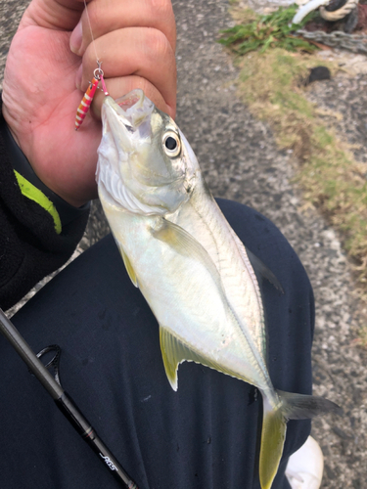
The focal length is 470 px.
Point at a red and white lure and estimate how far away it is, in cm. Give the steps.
Pixel: (90, 95)
Edge pixels: (75, 130), (101, 64)
Apparent size = √((101 - 75)² + (130 - 64)²) = 71 px
True size ≈ 3.3 cm
Distance = focal length · true size / apparent size = 470 · 3.3 / 71 = 21.8 cm
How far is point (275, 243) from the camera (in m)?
0.292
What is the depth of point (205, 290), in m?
0.231
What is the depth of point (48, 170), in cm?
26.3
